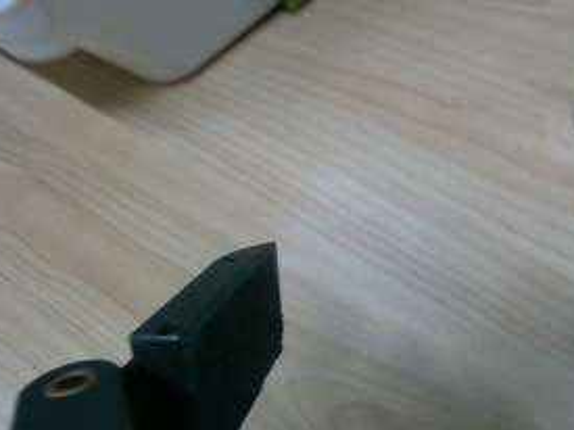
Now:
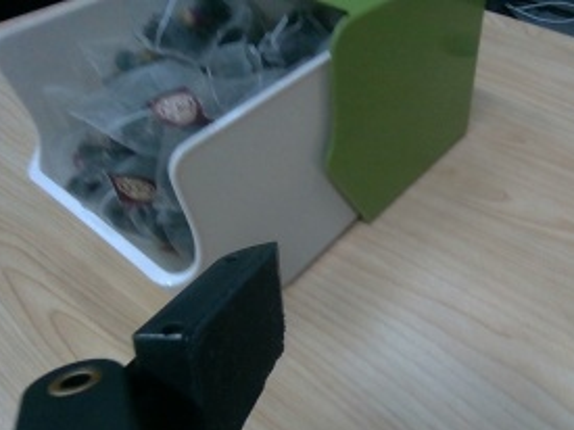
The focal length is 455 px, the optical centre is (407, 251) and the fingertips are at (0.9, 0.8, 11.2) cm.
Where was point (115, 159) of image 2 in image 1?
out of view
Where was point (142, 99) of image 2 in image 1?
out of view
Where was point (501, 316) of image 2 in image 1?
[452, 88]
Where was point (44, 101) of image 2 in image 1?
out of view
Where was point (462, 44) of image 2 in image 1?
out of view
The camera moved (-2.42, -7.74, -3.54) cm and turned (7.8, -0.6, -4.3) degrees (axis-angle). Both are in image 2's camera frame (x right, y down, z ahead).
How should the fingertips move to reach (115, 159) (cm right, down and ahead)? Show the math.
Same point in image 1: out of view, so can't triangulate
Depth: about 21.5 cm
Right of the camera = (x - centre x) * depth / focal length = (115 - 407) * 21.5 / 455 = -13.8 cm
Down from the camera = (y - centre y) * depth / focal length = (159 - 251) * 21.5 / 455 = -4.3 cm
Offset = (right, down, depth) - fingertips = (-13.8, -4.3, 21.5) - (0.9, 0.8, 11.2) = (-14.7, -5.1, 10.3) cm
Would the fingertips close on that exact spot? no
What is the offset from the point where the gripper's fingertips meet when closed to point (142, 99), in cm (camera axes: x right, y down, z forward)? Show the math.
Same point in image 1: out of view, so can't triangulate
Depth: about 20.1 cm
Right of the camera = (x - centre x) * depth / focal length = (142 - 407) * 20.1 / 455 = -11.7 cm
Down from the camera = (y - centre y) * depth / focal length = (99 - 251) * 20.1 / 455 = -6.7 cm
Offset = (right, down, depth) - fingertips = (-11.7, -6.7, 20.1) - (0.9, 0.8, 11.2) = (-12.6, -7.5, 8.9) cm
Would the fingertips close on that exact spot? no
